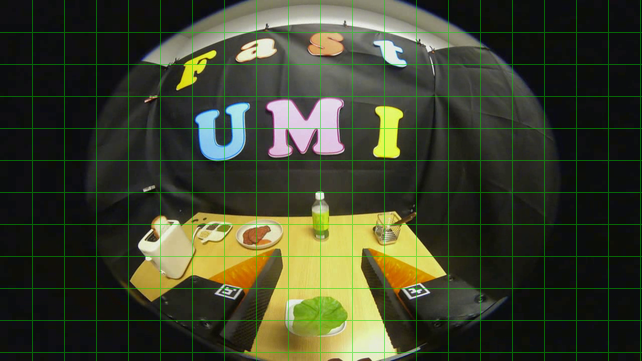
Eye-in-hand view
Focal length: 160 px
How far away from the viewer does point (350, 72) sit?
Roughly 61.8 cm from the viewpoint.
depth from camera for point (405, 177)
Around 83.4 cm.
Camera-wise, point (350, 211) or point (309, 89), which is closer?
Point (309, 89) is in front.
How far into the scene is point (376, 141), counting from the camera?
75.0 cm.
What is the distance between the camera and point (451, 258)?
Somewhere near 65.9 cm.
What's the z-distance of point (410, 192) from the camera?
It's roughly 87.2 cm from the lens.
